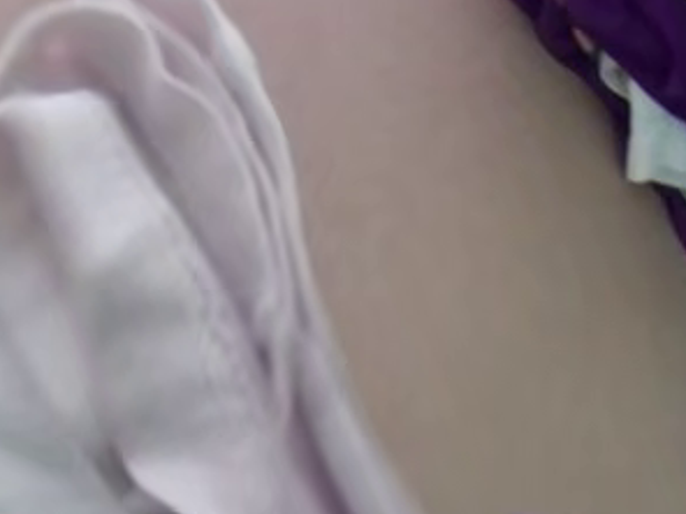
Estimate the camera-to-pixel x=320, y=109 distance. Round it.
From where the picture was taken, pixel x=320, y=109 is about 13 inches away.
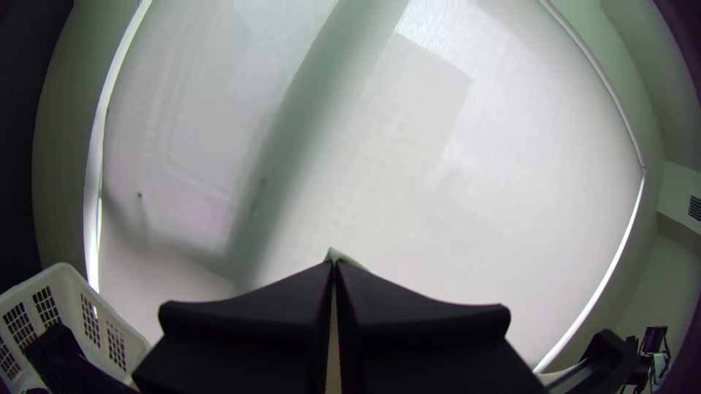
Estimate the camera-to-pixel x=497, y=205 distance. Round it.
From where the picture was taken, pixel x=497, y=205 is about 19 inches away.
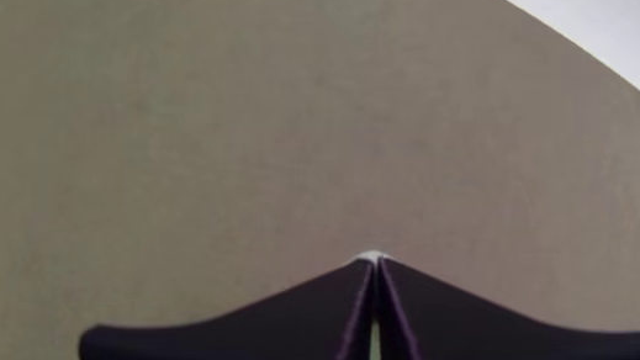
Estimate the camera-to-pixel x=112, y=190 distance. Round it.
From where the picture was taken, pixel x=112, y=190 is about 9 inches away.
